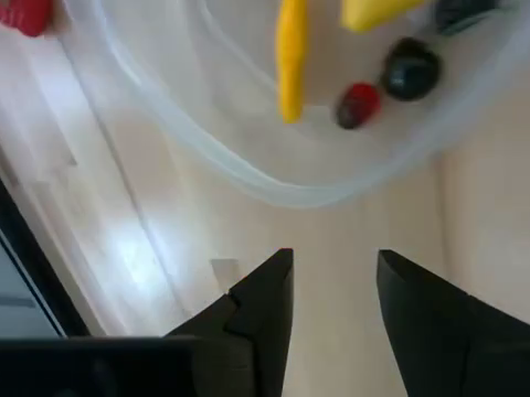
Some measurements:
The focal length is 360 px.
Would panning the wrist camera slightly right bring the red toy strawberry at [24, 18] nearer the image centre?
Options: no | yes
no
When pixel columns are numbered from the left, which object has the smaller column index, the long yellow toy fruit at [292, 28] or the red toy strawberry at [24, 18]?
Options: the red toy strawberry | the long yellow toy fruit
the red toy strawberry
To slide the small red cherry at [360, 103] toward the centre of the photo, which side of it should I push, right or left?
Options: right | left
right
If fog creeps into the image from the top edge, which of the small red cherry at [360, 103] or the red toy strawberry at [24, 18] is swallowed first?
Options: the red toy strawberry | the small red cherry
the red toy strawberry
